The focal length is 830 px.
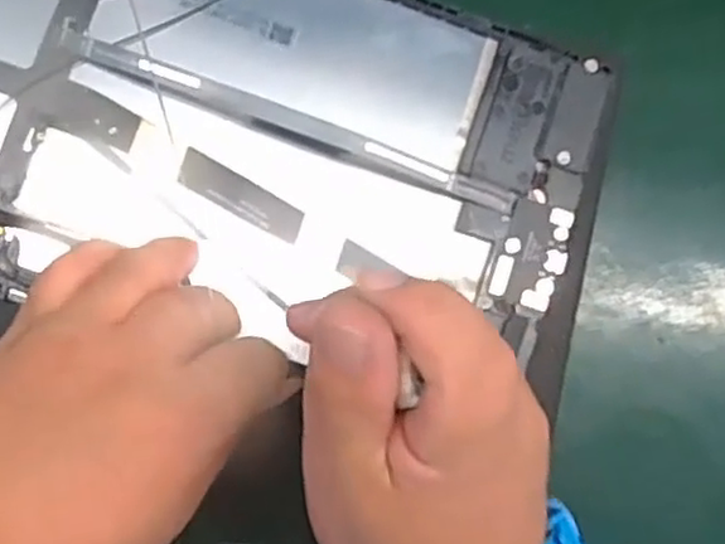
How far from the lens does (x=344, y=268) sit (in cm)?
28.6

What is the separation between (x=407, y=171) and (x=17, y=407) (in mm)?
152

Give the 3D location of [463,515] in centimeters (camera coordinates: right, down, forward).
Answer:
(2.4, 6.0, 21.0)

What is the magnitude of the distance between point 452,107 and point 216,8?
0.295ft

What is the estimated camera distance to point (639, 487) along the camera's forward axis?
0.34 meters

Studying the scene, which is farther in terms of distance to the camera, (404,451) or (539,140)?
(539,140)

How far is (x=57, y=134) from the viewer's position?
10.63 inches

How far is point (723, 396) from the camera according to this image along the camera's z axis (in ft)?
1.11

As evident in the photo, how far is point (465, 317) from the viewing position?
0.20 metres

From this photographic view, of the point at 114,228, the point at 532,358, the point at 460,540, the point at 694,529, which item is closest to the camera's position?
the point at 460,540

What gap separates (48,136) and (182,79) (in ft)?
0.16

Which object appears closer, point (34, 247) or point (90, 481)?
point (90, 481)

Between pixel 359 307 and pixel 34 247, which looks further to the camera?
pixel 34 247

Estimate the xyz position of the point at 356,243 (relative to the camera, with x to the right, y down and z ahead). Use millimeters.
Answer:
(-3, -10, 288)

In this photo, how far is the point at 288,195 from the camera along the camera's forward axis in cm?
28.6

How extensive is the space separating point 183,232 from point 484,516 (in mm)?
133

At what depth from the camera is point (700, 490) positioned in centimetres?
33.7

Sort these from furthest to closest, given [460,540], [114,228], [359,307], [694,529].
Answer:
[694,529]
[114,228]
[460,540]
[359,307]

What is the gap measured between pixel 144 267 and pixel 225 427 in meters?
0.06

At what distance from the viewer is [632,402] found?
0.34m

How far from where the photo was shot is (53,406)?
0.688 feet

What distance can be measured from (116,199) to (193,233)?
29mm

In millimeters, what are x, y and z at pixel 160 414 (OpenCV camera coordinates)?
(-53, 37, 212)
